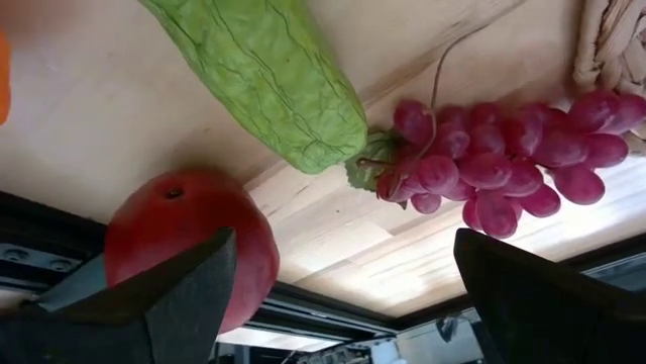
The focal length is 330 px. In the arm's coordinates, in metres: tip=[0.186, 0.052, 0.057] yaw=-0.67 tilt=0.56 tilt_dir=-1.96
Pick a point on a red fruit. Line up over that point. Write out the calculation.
Red fruit: at (192, 201)
Spot straight below the gripper: (332, 163)
Offset right in the image ≈ -0.059 m
Offset up in the image ≈ -0.019 m
Image right, in the arm's axes = (cos(yaw), sin(yaw)) = (cos(-0.67), sin(-0.67)) = (0.784, -0.621)
Image up, in the arm's axes = (-sin(yaw), cos(yaw)) = (0.621, 0.784)
Move = offset right · image right + offset up · image up = -0.059 · (0.784, -0.621) + (-0.019) · (0.621, 0.784) = (-0.058, 0.022) m
Target = tip + move = (0.186, 0.052) + (-0.058, 0.022) = (0.128, 0.074) m
Distance to move = √((-0.058)² + 0.022²) = 0.062 m
Already lined up (within 0.02 m)? 0.062 ≥ 0.02, so no
